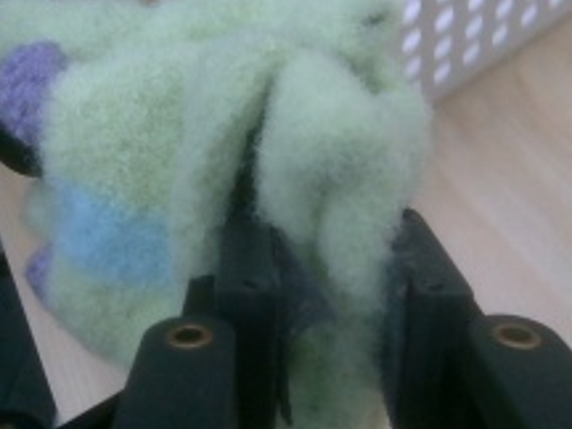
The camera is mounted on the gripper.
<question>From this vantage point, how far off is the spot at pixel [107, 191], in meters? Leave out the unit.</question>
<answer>0.090</answer>
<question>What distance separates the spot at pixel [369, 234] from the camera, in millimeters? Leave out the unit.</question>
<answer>83</answer>
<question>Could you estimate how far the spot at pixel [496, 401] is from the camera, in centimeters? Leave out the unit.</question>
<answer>6.1</answer>
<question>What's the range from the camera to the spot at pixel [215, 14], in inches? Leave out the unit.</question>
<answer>3.6</answer>
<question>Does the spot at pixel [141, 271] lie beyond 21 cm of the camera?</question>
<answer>No</answer>
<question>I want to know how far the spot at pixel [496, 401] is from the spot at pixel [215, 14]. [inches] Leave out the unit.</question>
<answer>2.7</answer>
